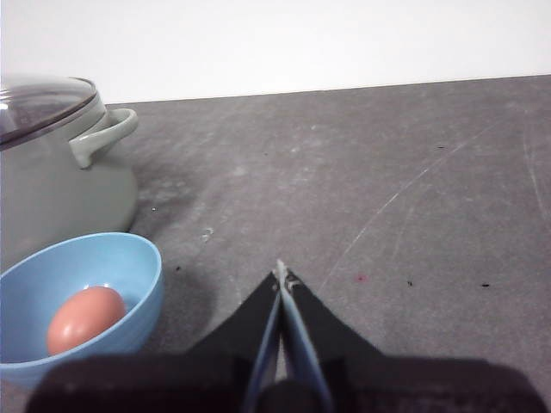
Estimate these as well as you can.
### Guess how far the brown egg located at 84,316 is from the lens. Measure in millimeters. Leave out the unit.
255

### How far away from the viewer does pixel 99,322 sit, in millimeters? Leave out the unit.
255

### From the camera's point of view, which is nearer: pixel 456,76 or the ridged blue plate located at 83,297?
ridged blue plate located at 83,297

